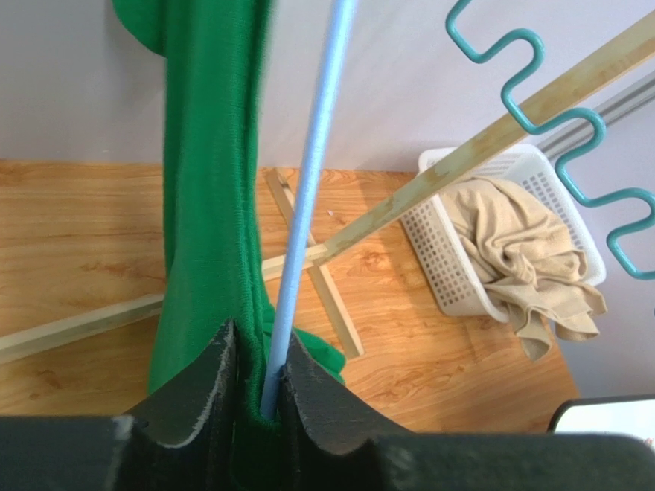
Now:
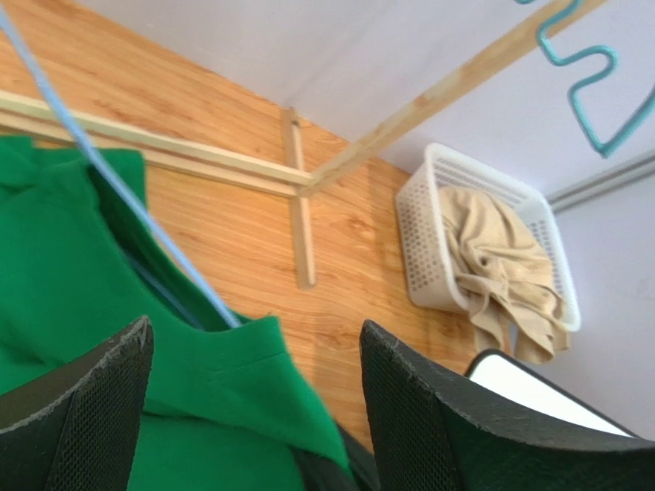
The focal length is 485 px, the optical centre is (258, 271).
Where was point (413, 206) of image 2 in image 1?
[420, 220]
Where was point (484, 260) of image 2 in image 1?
[506, 257]
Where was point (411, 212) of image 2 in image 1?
[420, 226]
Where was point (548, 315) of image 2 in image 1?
[576, 280]
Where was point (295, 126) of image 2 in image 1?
[285, 189]
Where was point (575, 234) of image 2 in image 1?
[577, 178]
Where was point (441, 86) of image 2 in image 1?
[449, 160]
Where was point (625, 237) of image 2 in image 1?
[630, 174]
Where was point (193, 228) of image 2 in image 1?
hidden
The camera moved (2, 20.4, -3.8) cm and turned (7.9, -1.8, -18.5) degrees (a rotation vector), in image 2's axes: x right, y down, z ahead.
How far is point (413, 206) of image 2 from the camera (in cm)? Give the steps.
Match in image 1: (420, 220)
Lens distortion: small
With the camera's turn undone = (420, 220) rotated by (-7.9, 1.8, 18.5) degrees = (434, 343)
Disparity in y = 343 - 206 = 137 px
Pixels from centre = 343 - 271 = 72 px
Depth = (focal length × move down - pixels from centre × move ahead) / disparity = (485 × 20.4 - 72 × (-3.8)) / 137 = (9894 - (-273.6)) / 137 = 10167.6 / 137 = 74.2 cm
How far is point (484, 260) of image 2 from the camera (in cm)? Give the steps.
Match in image 1: (506, 257)
Lens distortion: small
With the camera's turn undone = (506, 257) rotated by (-7.9, 1.8, 18.5) degrees = (510, 408)
Disparity in y = 408 - 260 = 148 px
Pixels from centre = 408 - 271 = 137 px
Depth = (focal length × move down - pixels from centre × move ahead) / disparity = (485 × 20.4 - 137 × (-3.8)) / 148 = (9894 - (-520.6)) / 148 = 10414.6 / 148 = 70.4 cm
